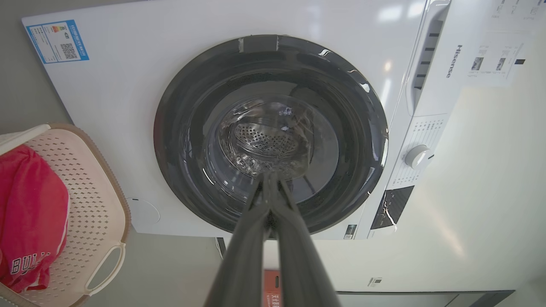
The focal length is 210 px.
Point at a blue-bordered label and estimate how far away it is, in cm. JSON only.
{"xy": [56, 37], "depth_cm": 37.2}
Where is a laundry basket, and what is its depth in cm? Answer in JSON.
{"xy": [99, 218], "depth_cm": 46.7}
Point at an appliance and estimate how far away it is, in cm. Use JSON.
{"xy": [326, 61], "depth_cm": 35.0}
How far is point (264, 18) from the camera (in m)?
0.339
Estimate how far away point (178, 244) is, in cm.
94.5
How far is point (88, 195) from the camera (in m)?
0.448
